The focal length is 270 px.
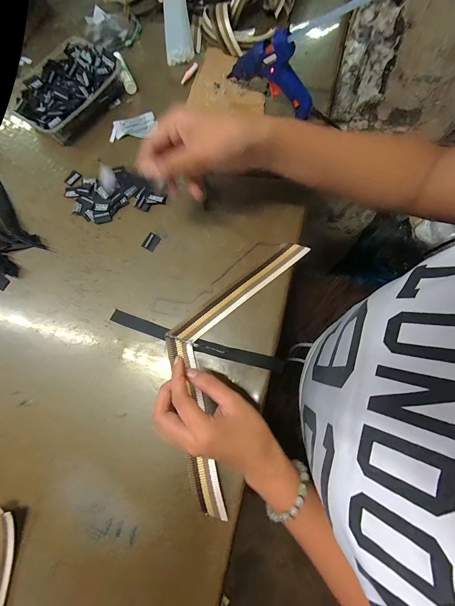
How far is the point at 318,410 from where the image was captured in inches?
10.95

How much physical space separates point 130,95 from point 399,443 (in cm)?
58.4

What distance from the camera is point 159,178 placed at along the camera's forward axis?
0.272m

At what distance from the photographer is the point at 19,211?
15.94 inches

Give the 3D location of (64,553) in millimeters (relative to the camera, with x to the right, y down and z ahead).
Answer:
(-181, 278, 299)

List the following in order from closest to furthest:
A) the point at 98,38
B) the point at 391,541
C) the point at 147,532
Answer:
the point at 391,541, the point at 147,532, the point at 98,38

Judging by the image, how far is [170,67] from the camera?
0.462 meters

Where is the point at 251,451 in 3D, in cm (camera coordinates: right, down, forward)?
(2.3, 14.3, 25.9)

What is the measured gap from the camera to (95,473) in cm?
31.2

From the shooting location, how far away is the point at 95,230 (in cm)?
39.0

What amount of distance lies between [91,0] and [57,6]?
0.082m

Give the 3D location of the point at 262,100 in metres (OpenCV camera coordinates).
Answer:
(0.055, -0.319, 0.424)

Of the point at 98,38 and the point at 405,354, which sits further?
the point at 98,38

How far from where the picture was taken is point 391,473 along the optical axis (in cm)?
17.3

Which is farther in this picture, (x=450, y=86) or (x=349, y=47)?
(x=349, y=47)

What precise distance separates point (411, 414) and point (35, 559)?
1.343 feet

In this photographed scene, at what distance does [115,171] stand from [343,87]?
0.441 meters

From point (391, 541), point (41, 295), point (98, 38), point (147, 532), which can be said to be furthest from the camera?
point (98, 38)

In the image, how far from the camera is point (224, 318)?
0.348 meters

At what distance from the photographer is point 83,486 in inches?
12.08

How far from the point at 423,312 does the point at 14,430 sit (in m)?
0.445

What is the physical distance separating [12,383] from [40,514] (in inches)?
6.13

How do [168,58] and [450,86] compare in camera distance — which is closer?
[450,86]
